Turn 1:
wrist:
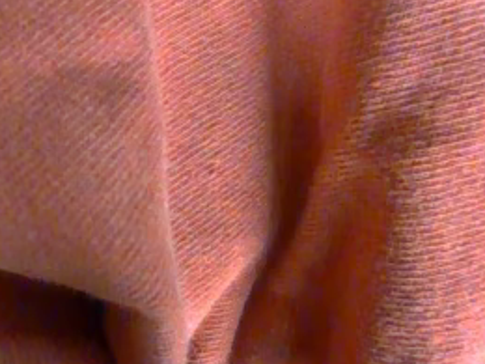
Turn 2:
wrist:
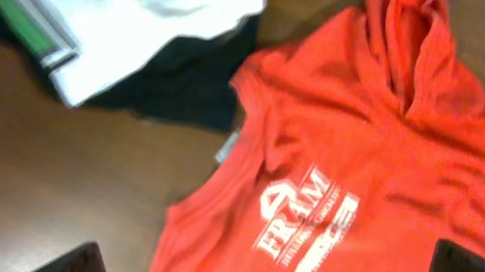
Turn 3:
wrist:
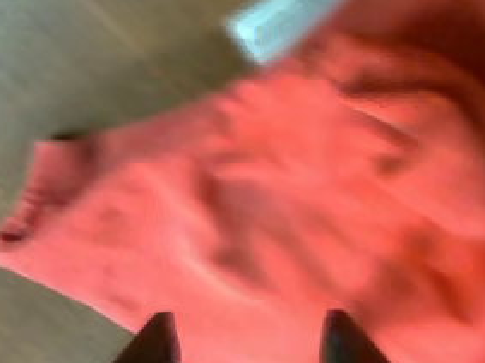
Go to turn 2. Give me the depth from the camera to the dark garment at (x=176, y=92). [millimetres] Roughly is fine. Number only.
333
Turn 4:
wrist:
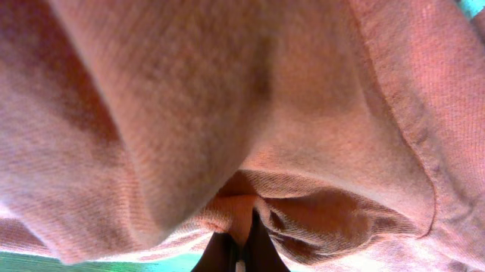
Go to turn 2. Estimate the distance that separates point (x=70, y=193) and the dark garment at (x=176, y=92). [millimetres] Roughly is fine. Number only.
168
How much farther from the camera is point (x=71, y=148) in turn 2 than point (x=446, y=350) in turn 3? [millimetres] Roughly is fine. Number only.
221
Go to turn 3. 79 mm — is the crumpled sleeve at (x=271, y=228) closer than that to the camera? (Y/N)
N.
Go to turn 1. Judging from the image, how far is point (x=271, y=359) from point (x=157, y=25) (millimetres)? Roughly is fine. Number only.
62
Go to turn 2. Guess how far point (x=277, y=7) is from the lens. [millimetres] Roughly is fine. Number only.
354
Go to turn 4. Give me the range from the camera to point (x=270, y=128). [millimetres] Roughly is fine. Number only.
66
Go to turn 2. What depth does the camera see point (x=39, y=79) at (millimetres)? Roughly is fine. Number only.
346
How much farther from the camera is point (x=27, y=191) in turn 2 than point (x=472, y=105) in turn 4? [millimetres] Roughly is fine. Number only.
326
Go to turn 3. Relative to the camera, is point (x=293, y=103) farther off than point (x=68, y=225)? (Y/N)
N.
